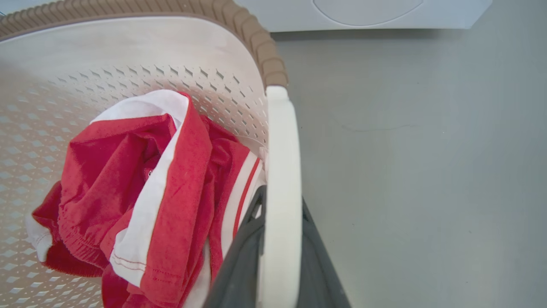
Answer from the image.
(1) Which is nearest the camera out of the spot at pixel x=409, y=49 and the spot at pixel x=117, y=134?
Solution: spot at pixel x=117, y=134
(2) Which is nearest the camera out of the washing machine at x=376, y=12 and the spot at pixel x=364, y=73?
Solution: washing machine at x=376, y=12
(3) Which is nearest the camera out of the spot at pixel x=303, y=19 and the spot at pixel x=94, y=144?
Solution: spot at pixel x=94, y=144
(4) what is distance of the spot at pixel x=243, y=124 to the camera
Answer in inches. Roughly is fine.
Solution: 7
(5) Can you measure the washing machine at x=376, y=12 to the spot at pixel x=409, y=49? Answer in inches. Roughly is fine.
Solution: 3
